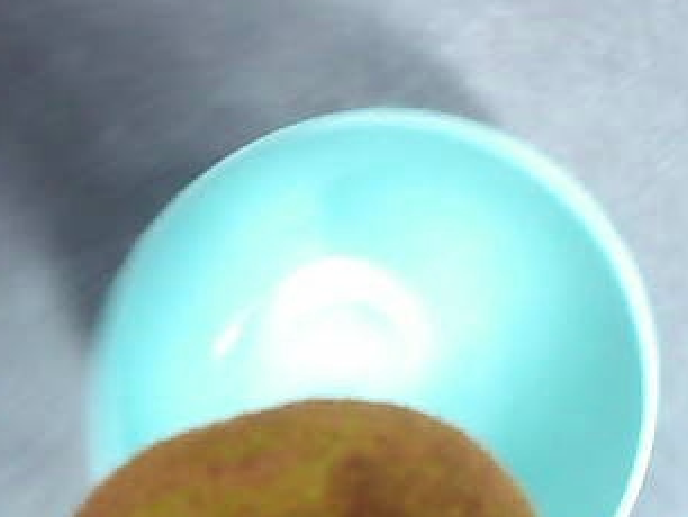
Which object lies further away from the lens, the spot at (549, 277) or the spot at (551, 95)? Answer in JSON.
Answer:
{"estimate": "spot at (551, 95)"}
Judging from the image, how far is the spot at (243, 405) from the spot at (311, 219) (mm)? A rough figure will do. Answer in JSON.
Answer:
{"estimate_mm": 53}
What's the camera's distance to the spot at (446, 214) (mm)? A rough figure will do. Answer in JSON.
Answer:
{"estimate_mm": 250}
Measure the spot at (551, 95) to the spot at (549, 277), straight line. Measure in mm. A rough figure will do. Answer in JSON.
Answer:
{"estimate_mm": 64}
